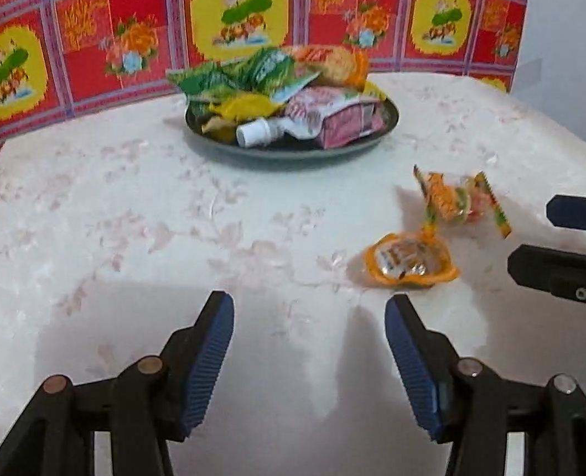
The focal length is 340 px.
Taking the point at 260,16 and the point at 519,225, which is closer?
the point at 519,225

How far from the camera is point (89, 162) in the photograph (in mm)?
239

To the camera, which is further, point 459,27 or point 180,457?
point 459,27

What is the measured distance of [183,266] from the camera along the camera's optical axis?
163 mm

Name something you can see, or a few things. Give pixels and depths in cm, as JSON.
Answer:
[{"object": "dark round plate", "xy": [379, 136], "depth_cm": 22.0}, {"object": "orange-rimmed round jelly cup", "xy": [407, 263], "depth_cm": 14.4}]

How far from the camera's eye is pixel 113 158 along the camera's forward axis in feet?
0.790

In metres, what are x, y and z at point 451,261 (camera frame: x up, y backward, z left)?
(-0.012, -0.148, -0.075)

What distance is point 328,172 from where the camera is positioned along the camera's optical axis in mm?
223

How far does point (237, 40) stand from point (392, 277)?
335mm

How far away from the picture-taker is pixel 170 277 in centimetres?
15.7

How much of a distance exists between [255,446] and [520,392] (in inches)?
3.40

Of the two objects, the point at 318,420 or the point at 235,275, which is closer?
the point at 318,420

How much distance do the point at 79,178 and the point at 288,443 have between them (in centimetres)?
23.3

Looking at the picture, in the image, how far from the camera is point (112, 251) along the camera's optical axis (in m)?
0.169

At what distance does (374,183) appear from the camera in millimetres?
213

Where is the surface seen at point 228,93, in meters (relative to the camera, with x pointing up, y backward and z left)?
(0.101, -0.219, 0.046)

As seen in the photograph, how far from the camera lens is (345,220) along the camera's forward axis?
0.187 meters

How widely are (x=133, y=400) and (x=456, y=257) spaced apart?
161mm
